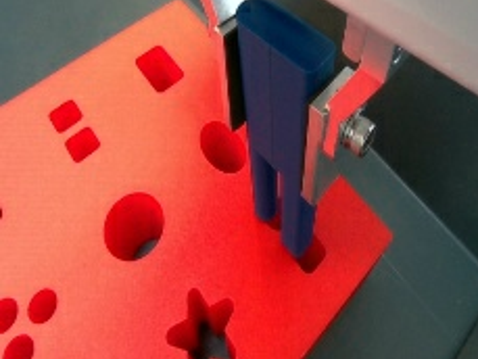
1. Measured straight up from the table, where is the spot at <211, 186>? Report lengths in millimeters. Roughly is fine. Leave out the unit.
49
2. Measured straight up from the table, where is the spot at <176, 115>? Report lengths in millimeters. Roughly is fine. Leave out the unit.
49
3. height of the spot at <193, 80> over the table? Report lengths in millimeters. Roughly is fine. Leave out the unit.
49
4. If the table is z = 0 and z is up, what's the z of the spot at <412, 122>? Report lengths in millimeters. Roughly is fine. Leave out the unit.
35
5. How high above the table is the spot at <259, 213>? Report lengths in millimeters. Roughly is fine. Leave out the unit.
57
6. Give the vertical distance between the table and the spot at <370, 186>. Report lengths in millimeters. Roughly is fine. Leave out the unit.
0
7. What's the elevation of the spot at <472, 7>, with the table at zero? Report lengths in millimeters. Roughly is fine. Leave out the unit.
188
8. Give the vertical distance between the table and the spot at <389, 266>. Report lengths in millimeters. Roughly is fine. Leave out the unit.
0
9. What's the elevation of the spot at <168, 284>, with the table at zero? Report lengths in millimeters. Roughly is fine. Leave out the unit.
49
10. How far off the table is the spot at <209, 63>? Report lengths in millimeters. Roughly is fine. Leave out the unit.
49
